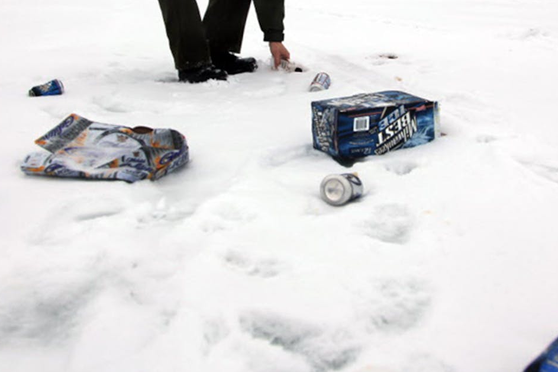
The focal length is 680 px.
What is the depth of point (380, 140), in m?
1.837
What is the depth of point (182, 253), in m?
1.380
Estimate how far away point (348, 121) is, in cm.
181.4
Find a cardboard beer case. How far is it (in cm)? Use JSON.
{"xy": [373, 122], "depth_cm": 181.8}
